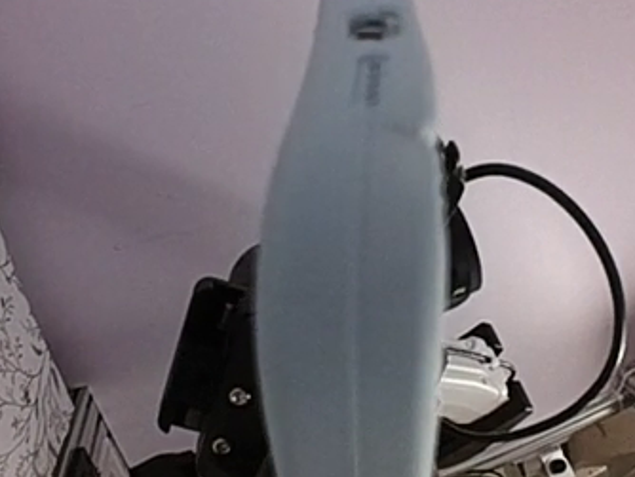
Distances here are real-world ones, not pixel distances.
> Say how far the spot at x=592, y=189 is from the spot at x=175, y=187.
21.2 inches
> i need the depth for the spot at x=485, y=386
19.5 inches
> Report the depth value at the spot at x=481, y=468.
34.3 inches
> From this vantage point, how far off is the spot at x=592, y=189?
32.2 inches
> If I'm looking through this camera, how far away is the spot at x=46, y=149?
26.9 inches
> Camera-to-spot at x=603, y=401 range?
35.8 inches
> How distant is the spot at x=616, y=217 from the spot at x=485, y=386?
18.4 inches
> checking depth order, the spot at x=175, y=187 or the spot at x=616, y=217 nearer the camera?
The spot at x=175, y=187
